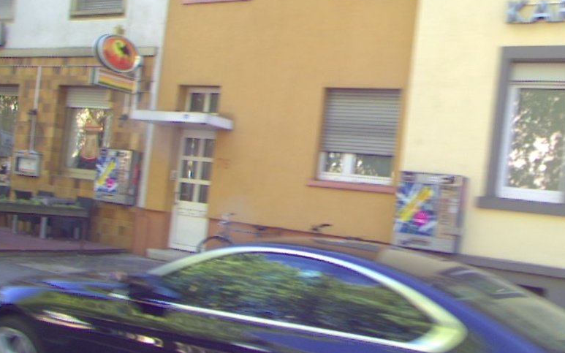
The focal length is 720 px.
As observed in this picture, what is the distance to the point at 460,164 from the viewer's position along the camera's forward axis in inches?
387

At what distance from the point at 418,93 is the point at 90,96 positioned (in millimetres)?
8107

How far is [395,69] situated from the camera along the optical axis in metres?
11.4

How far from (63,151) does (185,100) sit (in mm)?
3602

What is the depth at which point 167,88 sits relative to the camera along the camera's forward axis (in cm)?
1413

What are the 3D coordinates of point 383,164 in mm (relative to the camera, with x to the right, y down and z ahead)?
(1655, -188, 11686)

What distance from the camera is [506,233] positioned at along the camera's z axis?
9.39 m

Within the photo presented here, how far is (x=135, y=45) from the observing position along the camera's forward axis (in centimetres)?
1476

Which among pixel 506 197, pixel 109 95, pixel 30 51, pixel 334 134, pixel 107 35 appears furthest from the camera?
pixel 30 51

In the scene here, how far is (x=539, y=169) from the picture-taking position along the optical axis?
9.45m

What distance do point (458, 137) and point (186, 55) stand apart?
240 inches

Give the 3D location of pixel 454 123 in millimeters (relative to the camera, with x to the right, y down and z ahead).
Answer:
(2401, -706, 9935)

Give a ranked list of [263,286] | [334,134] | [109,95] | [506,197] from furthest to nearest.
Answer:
[109,95] > [334,134] > [506,197] > [263,286]

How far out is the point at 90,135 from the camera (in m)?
15.6

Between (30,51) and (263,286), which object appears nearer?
(263,286)

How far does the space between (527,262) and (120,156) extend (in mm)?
8207

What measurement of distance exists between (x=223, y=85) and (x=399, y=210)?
4.78 m

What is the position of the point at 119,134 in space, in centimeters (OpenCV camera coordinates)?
(-322, -79, 1467)

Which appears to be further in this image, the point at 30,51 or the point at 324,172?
the point at 30,51

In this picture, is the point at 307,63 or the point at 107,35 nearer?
the point at 307,63

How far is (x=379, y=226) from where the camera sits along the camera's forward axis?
36.9ft

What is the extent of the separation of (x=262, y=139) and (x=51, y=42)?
6.27 meters

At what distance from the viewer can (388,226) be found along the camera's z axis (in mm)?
11167
